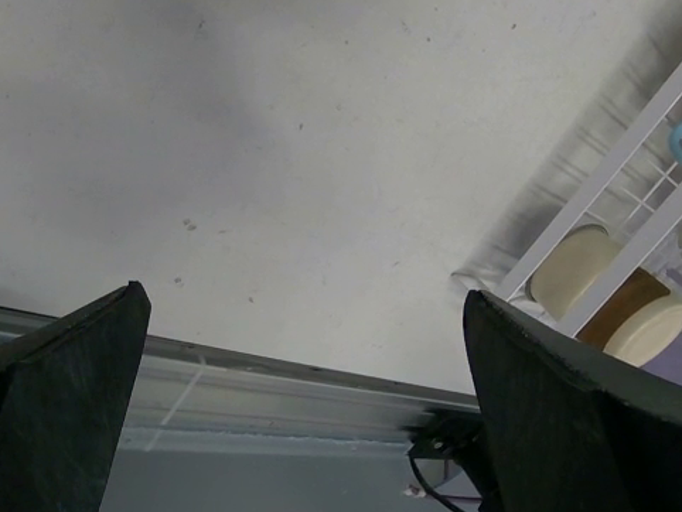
Between the spot at pixel (599, 94) and the spot at pixel (336, 58), the more distant from the lens is the spot at pixel (599, 94).
Between the spot at pixel (460, 227) and the spot at pixel (72, 79), the more distant from the lens is the spot at pixel (460, 227).
Between the spot at pixel (667, 222) and the spot at pixel (178, 382), the more distant from the lens is the spot at pixel (178, 382).
